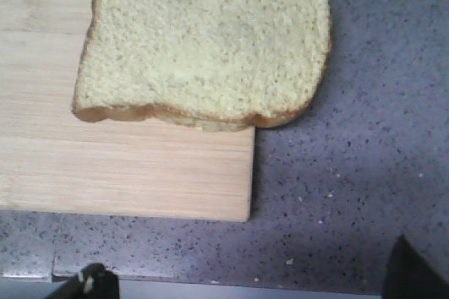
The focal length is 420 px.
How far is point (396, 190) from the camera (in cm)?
26.0
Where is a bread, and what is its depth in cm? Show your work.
Position in the image: (202, 52)
Edges: (81, 57), (326, 57)
Size in the image = 326 - 81 = 245 px
Physical size: about 14.1 cm
Depth = focal length * physical size / size in the image = 420 * 14.1 / 245 = 24.2 cm
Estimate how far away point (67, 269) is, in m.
0.250
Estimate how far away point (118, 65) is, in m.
0.240
